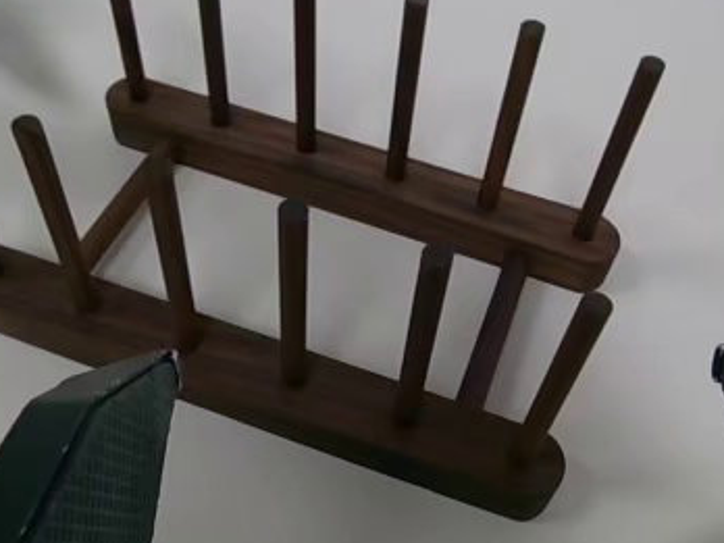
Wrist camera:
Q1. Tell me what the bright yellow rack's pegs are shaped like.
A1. The rack is dark brown; its pegs are round rods.

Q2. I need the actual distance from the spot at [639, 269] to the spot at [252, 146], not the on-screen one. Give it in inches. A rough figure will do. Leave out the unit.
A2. 6

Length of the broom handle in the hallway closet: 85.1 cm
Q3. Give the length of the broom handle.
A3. 85.1 cm

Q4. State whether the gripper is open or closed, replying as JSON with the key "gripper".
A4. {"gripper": "open"}

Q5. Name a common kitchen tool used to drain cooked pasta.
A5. A colander

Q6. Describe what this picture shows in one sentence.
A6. A dark brown wooden rack with two rows of upright pegs sits on a plain white surface, with a dark green gripper finger in the lower left corner.

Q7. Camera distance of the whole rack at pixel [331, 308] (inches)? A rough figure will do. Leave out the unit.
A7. 11

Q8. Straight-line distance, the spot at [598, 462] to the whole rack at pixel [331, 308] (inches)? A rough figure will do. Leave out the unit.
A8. 4

